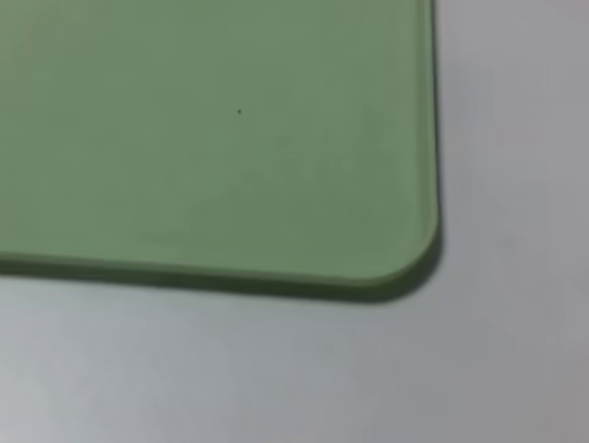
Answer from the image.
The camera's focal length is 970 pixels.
Estimate depth: the point at [82, 366].
Answer:
The distance between the lens and the point at [82, 366] is 37.1 cm.
distance from camera to the point at [93, 247]?
Answer:
The point at [93, 247] has a depth from the camera of 39.6 cm.
Which object has the greater depth, the point at [310, 2] or the point at [540, 363]?
Answer:
Comparing the point at [540, 363] and the point at [310, 2], the more distant object is the point at [310, 2].
Let me know whether the point at [188, 109] is farther from the camera than 20 cm.
Answer:
Yep
Looking at this photo, what's the depth of the point at [345, 103]?
Answer:
From where the picture was taken, the point at [345, 103] is about 44.4 cm away.
Given 90 cm, is the point at [403, 321] nearer the camera than that?
Answer:
Yep
